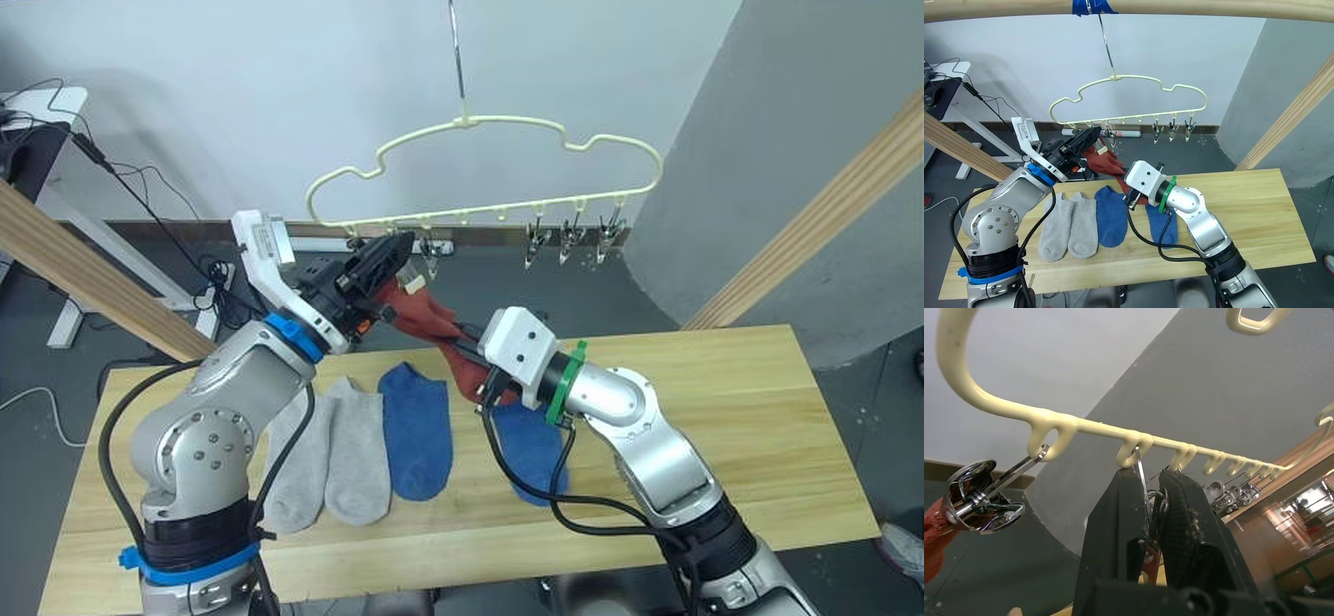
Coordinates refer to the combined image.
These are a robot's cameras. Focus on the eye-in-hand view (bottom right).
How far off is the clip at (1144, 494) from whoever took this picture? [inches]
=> Roughly 3.0 in from the viewpoint.
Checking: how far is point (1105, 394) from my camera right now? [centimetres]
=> I'd say 101.4 cm.
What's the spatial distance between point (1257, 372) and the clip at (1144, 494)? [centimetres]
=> It's about 74.3 cm.
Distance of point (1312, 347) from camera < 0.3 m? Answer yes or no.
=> no
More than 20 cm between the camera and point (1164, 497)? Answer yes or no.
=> no
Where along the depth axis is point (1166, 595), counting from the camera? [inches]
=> I'd say 2.0 in.
